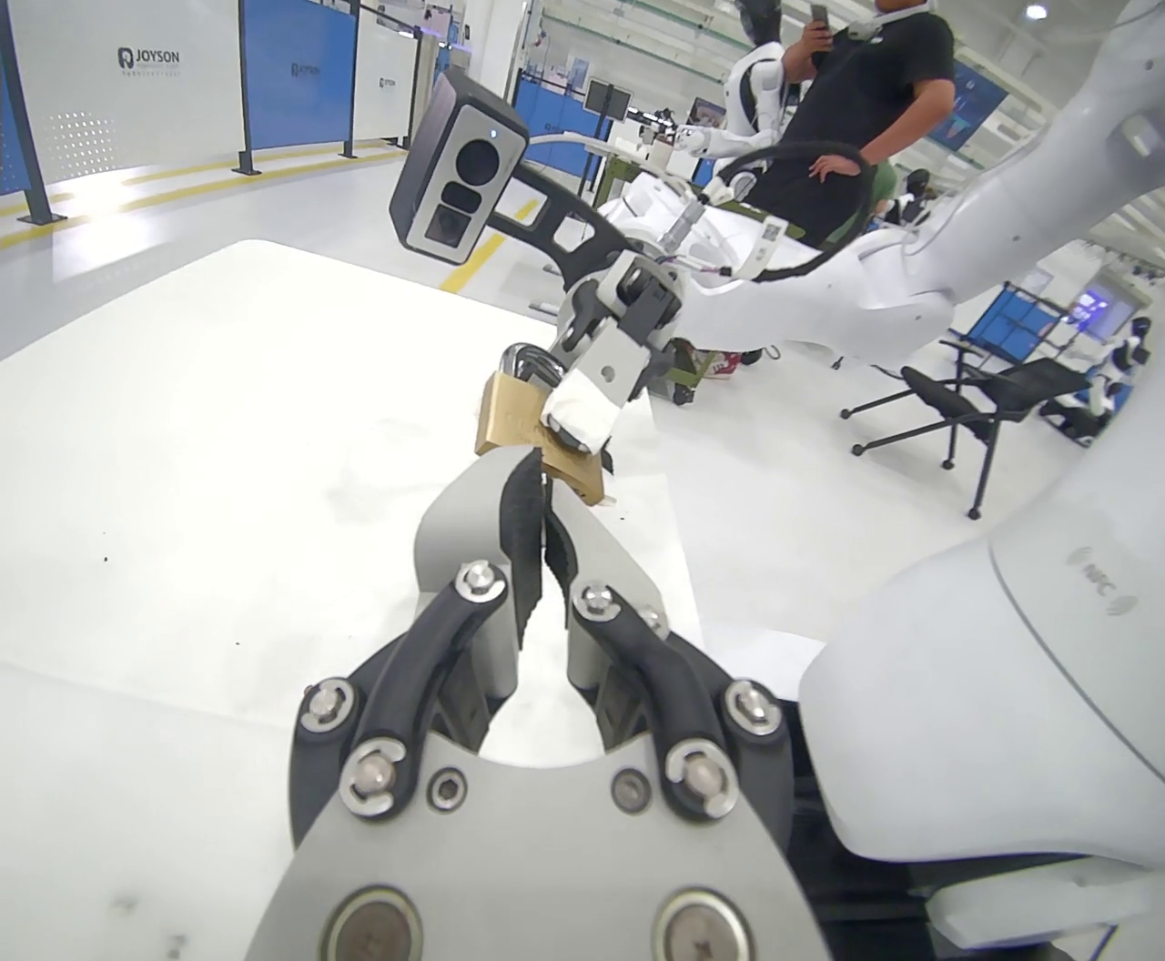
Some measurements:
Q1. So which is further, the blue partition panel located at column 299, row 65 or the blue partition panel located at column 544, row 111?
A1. blue partition panel located at column 544, row 111

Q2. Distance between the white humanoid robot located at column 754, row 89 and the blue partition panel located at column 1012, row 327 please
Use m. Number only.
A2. 4.288

